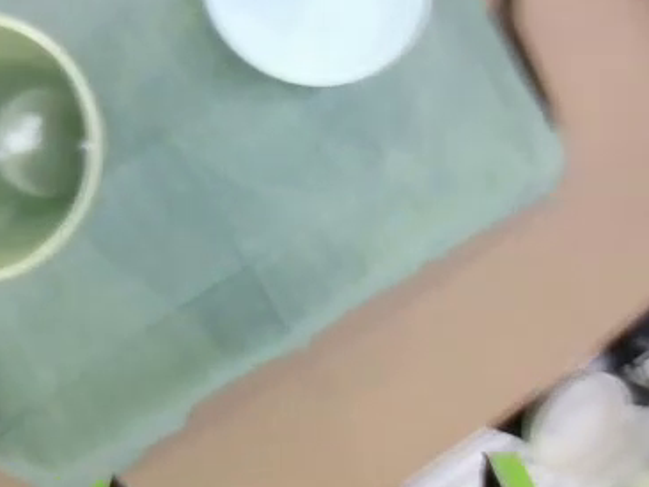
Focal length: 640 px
Need the farther of point (206, 18) and point (598, 25) from the camera.
Point (598, 25).
Estimate the distance from the camera to point (160, 378). (in mm)
Roughly 360 millimeters.
Which has the larger depth value, point (62, 390) or point (334, 399)?
Point (334, 399).
Okay, point (477, 319) versus point (586, 434): which one's closer to the camera?
Point (477, 319).
